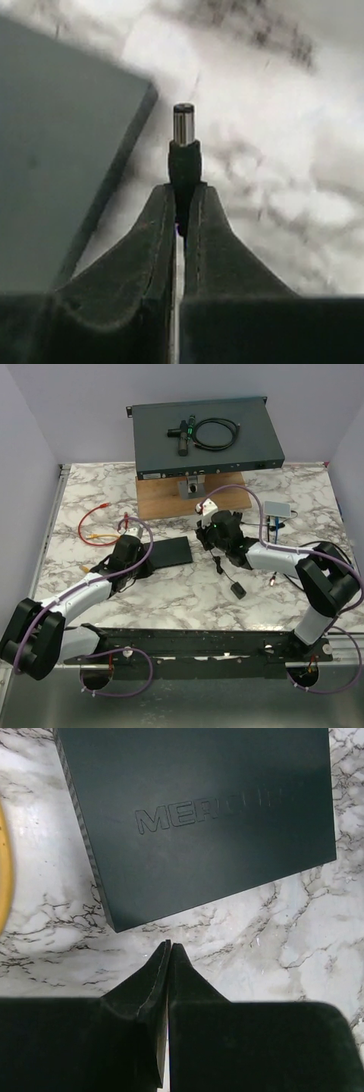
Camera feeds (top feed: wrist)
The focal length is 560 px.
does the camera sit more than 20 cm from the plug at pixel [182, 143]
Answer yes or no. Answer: no
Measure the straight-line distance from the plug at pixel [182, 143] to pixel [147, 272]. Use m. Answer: 0.056 m
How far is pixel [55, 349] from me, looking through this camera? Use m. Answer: Somewhere near 0.041 m.
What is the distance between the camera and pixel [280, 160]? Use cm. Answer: The depth is 22.0 cm.
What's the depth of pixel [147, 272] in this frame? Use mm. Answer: Approximately 90 mm.
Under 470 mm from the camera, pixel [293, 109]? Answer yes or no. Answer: yes
